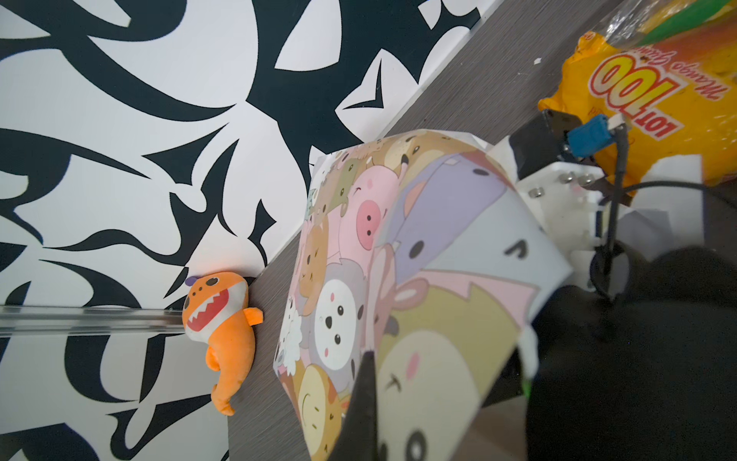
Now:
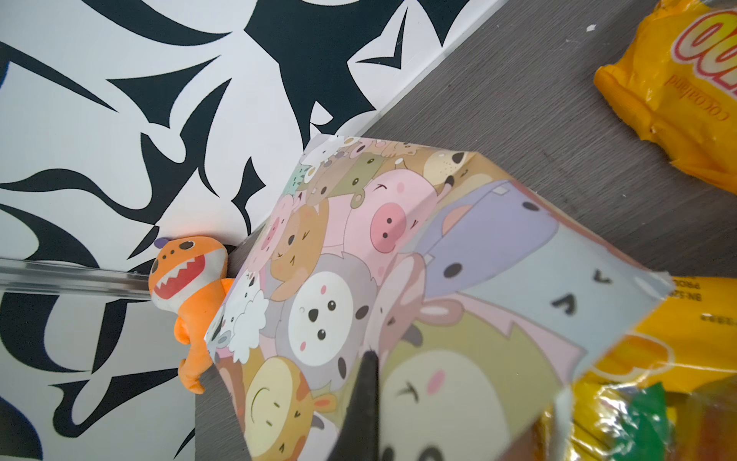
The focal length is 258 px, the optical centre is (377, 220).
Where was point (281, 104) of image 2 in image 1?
[283, 153]
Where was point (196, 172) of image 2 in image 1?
[216, 218]
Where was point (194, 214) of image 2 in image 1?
[217, 253]
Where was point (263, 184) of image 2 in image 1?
[273, 221]
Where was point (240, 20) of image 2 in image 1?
[241, 93]
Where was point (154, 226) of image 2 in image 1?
[184, 267]
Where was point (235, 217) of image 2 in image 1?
[252, 252]
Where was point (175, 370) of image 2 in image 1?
[208, 396]
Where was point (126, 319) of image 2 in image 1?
[165, 352]
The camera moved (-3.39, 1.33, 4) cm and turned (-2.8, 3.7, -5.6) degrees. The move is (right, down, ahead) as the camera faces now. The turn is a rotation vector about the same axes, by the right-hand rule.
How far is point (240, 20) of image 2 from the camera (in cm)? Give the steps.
Same point in image 1: (241, 93)
Lens distortion: small, but non-square pixels can throw off triangulation
Depth: about 27.6 cm
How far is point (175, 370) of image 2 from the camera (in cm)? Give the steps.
Same point in image 1: (208, 396)
Lens distortion: small, but non-square pixels can throw off triangulation
Depth: about 49.1 cm
